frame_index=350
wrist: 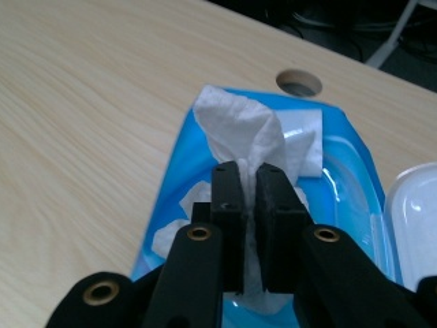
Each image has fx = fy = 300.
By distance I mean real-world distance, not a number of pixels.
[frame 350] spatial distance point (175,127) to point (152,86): 64 millimetres
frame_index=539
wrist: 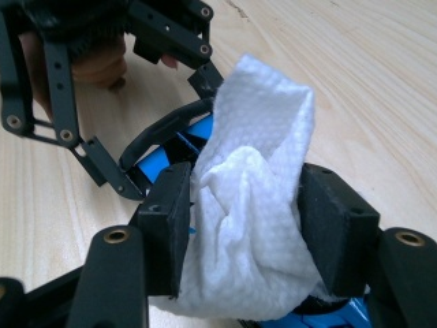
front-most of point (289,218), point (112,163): point (289,218)
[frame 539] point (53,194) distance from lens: 179 millimetres
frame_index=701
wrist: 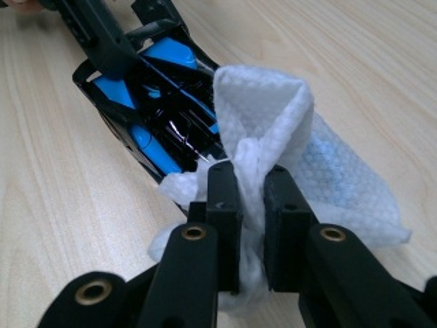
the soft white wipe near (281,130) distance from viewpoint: 97 millimetres
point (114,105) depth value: 141 millimetres
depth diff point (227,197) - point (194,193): -21 millimetres
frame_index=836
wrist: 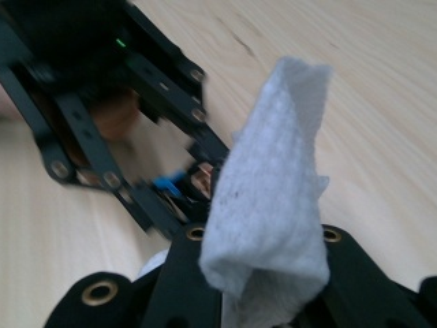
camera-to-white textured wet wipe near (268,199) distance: 61 millimetres
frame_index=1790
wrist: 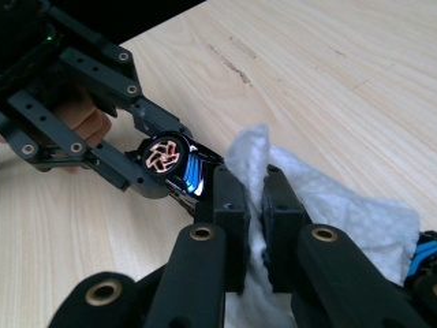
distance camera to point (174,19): 400 millimetres
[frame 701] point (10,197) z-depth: 151 millimetres
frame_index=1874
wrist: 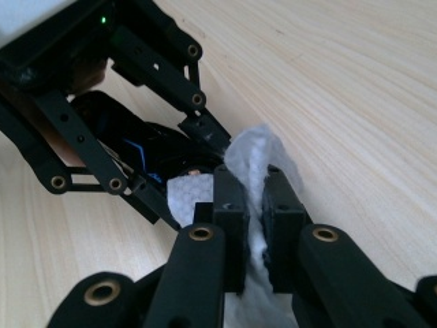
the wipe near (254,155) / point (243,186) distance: 10 millimetres
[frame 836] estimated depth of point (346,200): 199 millimetres
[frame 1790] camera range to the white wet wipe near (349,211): 99 millimetres
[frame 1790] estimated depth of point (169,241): 194 millimetres
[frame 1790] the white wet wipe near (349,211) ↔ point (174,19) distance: 382 millimetres
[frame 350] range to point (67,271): 182 millimetres
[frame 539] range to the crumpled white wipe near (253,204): 91 millimetres
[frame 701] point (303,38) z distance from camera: 208 millimetres
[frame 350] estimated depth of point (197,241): 66 millimetres
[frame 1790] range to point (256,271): 79 millimetres
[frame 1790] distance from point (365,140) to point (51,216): 244 millimetres
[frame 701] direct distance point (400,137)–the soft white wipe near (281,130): 98 millimetres
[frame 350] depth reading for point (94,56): 324 millimetres
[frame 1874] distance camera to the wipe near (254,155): 92 millimetres
